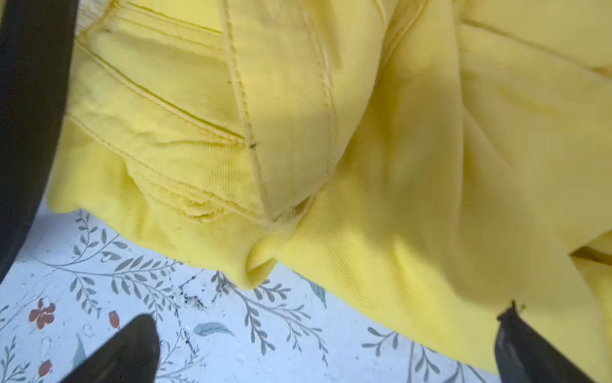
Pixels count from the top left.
How far away does the yellow trousers at (320, 79) sit from the point where this was shot? Report lengths in cm. 12.5 cm
Looking at this photo, is point (553, 249) or point (84, 258) farther from where the picture was taken? point (84, 258)
If you measured straight from the yellow trousers at (320, 79) to point (115, 32) with a ruler, what would you get? Report lengths in cm. 13.9 cm
depth from camera for point (403, 118)
Report lengths in cm. 16.1 cm
